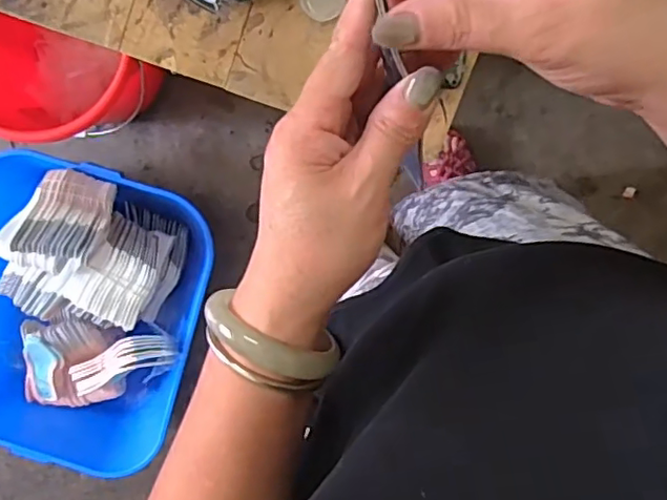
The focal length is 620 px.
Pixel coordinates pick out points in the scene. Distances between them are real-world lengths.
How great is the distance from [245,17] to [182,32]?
0.069 metres

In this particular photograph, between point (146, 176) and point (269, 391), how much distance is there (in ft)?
3.603

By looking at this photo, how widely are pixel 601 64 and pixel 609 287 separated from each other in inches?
5.14

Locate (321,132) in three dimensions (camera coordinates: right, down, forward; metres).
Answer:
(-0.006, -0.051, 0.262)

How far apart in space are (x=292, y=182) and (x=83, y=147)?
1.138 metres

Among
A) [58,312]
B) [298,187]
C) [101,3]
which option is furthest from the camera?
[58,312]

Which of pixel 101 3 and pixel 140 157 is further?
pixel 140 157

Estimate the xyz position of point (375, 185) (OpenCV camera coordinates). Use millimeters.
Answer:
(17, -28, 261)

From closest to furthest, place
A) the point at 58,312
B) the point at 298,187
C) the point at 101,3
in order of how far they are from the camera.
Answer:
1. the point at 298,187
2. the point at 101,3
3. the point at 58,312

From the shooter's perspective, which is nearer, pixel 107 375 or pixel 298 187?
pixel 298 187

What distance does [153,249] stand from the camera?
45.75 inches

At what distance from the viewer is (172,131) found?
130.9 centimetres

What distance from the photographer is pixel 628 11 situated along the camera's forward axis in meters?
0.220

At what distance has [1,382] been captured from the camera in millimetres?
1256

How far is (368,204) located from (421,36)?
7.1 cm

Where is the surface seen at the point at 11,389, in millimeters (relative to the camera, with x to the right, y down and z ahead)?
(-678, 289, 1263)

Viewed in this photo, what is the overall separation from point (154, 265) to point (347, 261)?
37.94 inches

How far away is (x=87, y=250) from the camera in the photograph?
105.4 cm

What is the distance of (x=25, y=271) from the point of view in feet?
3.789

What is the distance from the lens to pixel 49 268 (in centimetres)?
110.9

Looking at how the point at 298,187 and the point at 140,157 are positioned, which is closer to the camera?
the point at 298,187

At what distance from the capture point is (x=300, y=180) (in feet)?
0.858

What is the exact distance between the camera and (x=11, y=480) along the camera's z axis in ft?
4.602
